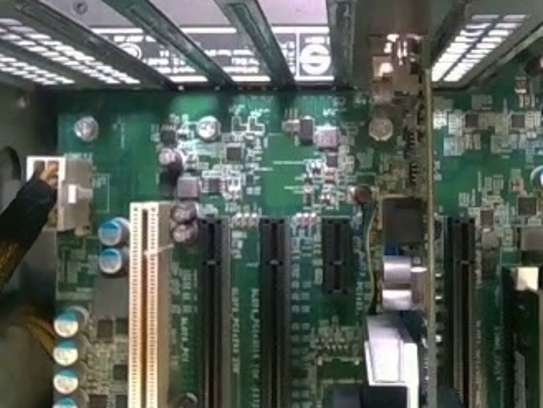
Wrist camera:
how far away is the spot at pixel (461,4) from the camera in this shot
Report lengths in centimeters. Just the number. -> 11.9
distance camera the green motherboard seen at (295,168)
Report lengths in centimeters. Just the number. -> 22.2
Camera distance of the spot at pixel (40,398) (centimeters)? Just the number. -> 23.6
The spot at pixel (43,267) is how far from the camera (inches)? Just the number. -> 9.0
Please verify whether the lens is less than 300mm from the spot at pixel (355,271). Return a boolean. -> true
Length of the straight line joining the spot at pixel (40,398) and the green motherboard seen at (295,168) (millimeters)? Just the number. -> 118
